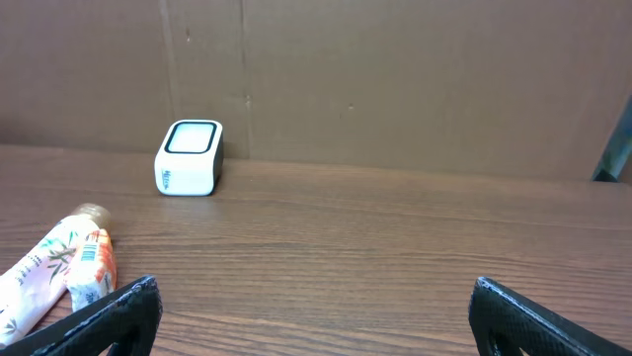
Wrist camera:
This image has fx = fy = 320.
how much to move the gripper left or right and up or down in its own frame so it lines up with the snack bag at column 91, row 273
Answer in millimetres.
Left: 197 millimetres / down: 123 millimetres
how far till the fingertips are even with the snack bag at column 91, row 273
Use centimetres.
Approximately 14.7 centimetres
